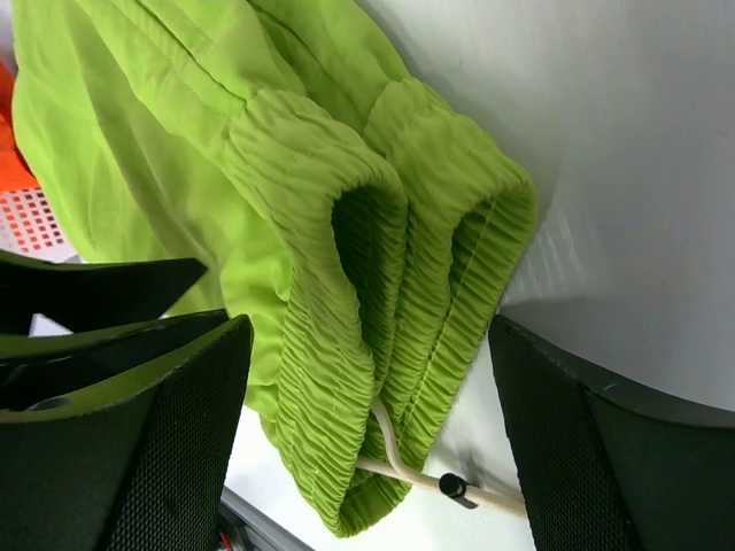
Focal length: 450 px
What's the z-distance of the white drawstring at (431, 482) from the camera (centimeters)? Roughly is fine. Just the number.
19

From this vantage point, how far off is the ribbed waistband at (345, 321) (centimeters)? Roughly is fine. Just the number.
14

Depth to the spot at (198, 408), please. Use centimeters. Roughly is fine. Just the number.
10

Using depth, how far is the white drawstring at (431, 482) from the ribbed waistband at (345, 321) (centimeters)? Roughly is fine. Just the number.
9

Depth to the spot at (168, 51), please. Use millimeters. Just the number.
160

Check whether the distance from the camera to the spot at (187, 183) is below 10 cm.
no

